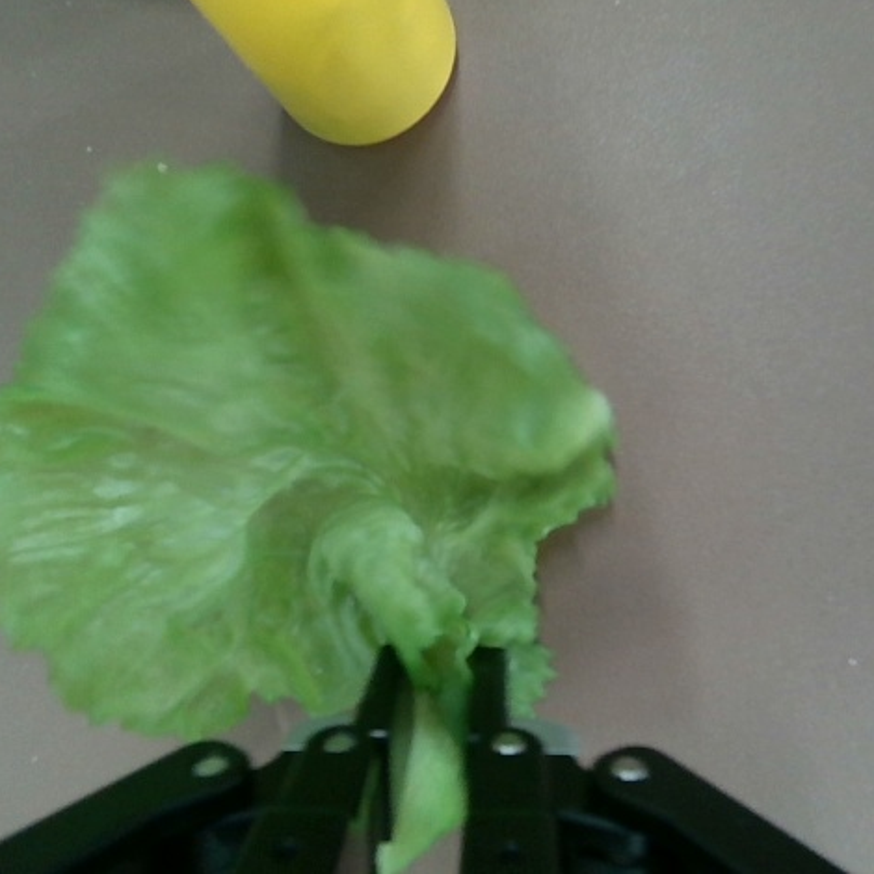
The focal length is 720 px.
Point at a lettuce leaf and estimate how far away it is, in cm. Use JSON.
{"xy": [294, 473], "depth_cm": 15.7}
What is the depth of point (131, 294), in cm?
15.0
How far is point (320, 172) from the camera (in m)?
0.18
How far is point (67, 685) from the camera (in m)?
0.15
